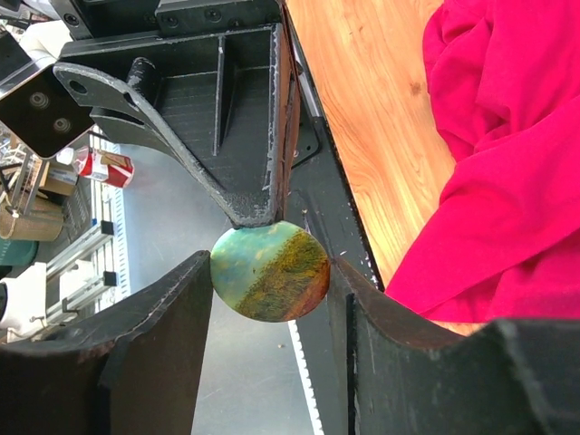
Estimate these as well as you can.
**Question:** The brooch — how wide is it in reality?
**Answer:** I'd say 4.1cm.

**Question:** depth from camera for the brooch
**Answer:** Around 13.4cm.

